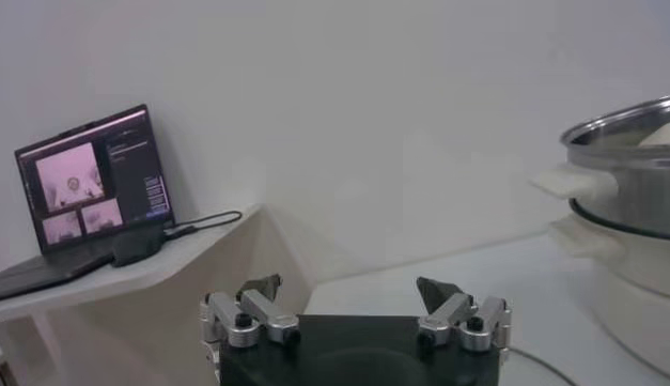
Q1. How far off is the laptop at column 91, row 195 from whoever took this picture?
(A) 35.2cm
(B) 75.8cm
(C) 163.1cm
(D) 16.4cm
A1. B

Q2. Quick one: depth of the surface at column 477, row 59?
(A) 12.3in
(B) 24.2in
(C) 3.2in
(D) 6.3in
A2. B

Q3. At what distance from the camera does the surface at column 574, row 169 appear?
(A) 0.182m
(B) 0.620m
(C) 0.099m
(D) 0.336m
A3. D

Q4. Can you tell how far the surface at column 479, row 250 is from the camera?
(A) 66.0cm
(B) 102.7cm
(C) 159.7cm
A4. A

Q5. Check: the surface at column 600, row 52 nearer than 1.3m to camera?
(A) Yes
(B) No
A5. A

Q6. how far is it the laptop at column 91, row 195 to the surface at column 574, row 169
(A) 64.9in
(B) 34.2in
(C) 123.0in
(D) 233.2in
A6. B

